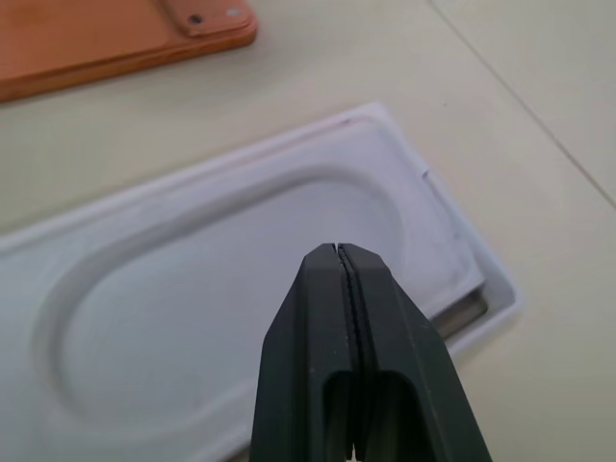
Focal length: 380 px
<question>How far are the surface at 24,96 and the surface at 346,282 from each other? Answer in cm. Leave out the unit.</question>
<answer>16.5</answer>
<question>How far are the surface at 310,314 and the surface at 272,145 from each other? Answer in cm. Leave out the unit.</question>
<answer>10.8</answer>
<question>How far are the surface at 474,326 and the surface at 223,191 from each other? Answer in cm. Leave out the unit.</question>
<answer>10.7</answer>
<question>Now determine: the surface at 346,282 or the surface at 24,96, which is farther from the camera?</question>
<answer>surface at 24,96</answer>
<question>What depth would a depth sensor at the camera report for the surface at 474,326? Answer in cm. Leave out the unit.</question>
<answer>14.2</answer>
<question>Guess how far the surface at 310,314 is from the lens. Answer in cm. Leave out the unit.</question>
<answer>6.5</answer>
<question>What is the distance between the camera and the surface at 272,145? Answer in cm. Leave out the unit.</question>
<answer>16.0</answer>
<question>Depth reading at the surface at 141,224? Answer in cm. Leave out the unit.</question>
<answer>12.9</answer>
